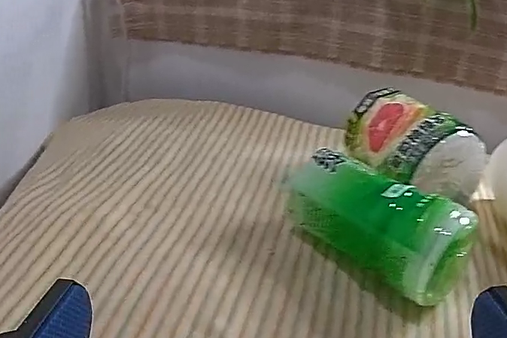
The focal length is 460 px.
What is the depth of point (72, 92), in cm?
49.3
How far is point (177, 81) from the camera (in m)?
0.537
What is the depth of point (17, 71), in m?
0.388
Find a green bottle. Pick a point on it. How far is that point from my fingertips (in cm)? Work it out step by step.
Where the fingertips would meet: pixel (276, 278), depth ≈ 13.1 cm
Green bottle: pixel (414, 239), depth ≈ 25.3 cm
Ahead = object depth − fingertip depth = 25.3 − 13.1 = 12.2 cm
Right of the fingertips ≈ 7.8 cm
Down from the fingertips ≈ 1.2 cm
Total distance = √(ahead² + right² + down²) = √(12.2² + 7.8² + 1.2²) = 14.5 cm
